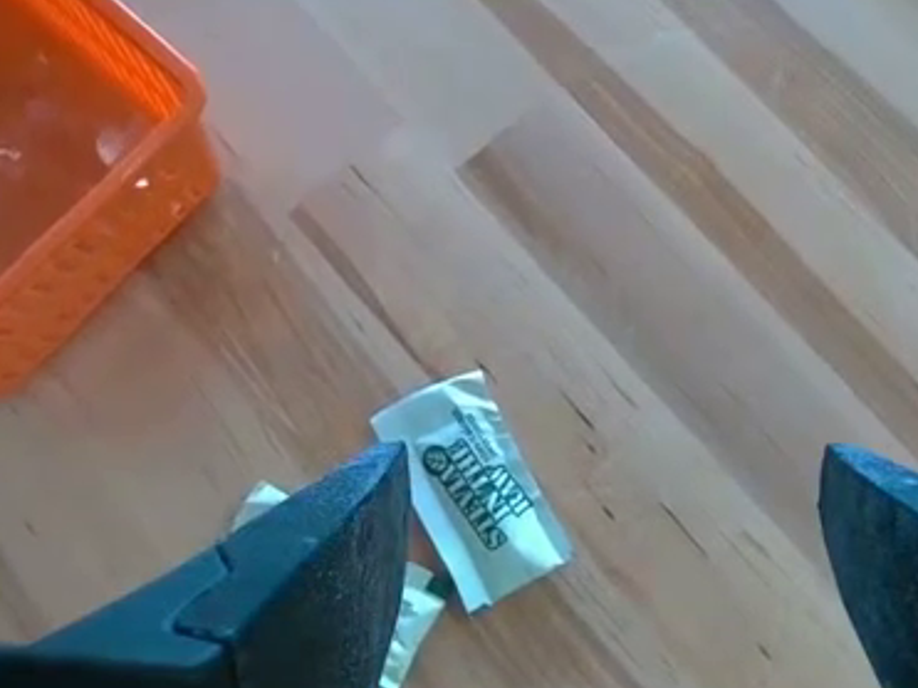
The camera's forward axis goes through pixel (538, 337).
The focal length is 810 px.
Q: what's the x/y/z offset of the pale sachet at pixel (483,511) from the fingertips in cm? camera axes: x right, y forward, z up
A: -2.9, 11.5, -3.0
